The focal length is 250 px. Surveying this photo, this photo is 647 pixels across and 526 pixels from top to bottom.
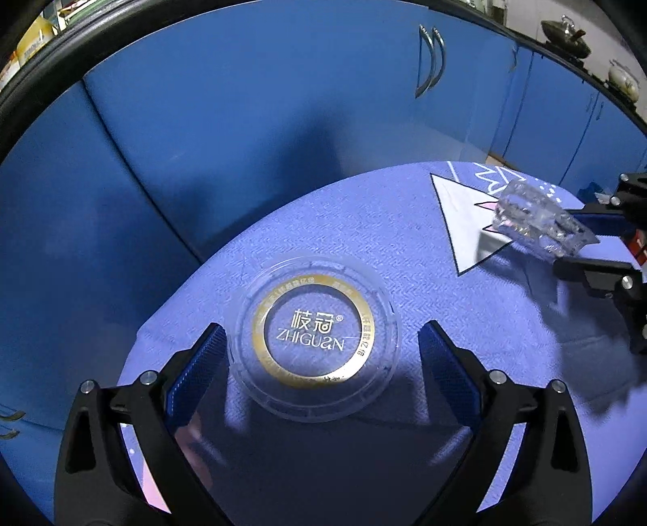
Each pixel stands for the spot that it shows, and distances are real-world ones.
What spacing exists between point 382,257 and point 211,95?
0.504 feet

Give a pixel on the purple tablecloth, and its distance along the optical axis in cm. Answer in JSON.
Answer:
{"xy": [364, 226], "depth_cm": 15.4}

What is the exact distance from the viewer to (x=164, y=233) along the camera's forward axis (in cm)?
16.9

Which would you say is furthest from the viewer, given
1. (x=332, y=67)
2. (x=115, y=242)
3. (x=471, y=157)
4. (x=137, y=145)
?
(x=471, y=157)

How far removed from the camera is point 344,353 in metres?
0.110

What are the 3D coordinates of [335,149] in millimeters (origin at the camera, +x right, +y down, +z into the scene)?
(13, -117, 246)

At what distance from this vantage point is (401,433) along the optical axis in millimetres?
89

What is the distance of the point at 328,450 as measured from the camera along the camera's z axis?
0.287 ft

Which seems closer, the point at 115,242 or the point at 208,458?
the point at 208,458

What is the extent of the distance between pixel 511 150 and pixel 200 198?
152.5cm

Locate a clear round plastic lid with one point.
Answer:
(313, 333)

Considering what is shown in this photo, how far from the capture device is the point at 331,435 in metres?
0.091

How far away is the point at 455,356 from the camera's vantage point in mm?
79

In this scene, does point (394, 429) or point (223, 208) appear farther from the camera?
point (223, 208)

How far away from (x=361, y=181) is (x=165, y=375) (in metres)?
0.170

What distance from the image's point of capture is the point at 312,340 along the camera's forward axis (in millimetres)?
114

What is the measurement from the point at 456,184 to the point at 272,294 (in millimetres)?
160

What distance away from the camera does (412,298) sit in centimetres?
12.4

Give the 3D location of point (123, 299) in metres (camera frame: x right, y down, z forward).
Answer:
(-0.171, 0.034, 0.163)
